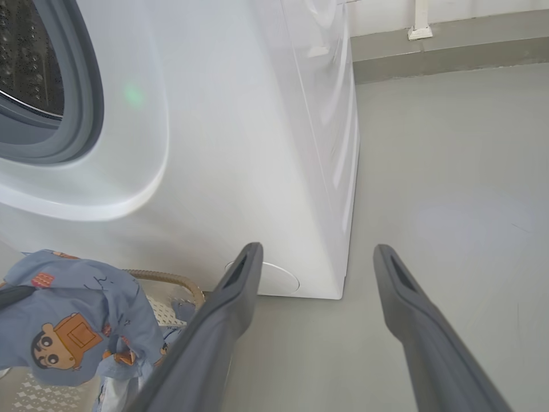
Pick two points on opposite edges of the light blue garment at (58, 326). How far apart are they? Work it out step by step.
Physical size ≈ 11.5 cm
Opposite edges: (52, 384), (67, 255)
Size in the image = √((67 - 52)² + (384 - 255)²) = 130 px
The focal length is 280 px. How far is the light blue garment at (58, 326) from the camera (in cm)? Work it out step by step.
Depth = focal length · physical size / size in the image = 280 · 11.5 / 130 = 24.8 cm
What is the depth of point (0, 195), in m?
0.360
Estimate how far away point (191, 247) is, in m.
0.361
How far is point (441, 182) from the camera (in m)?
0.548
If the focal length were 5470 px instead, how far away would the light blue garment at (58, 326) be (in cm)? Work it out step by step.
Depth = focal length · physical size / size in the image = 5470 · 11.5 / 130 = 483.9 cm
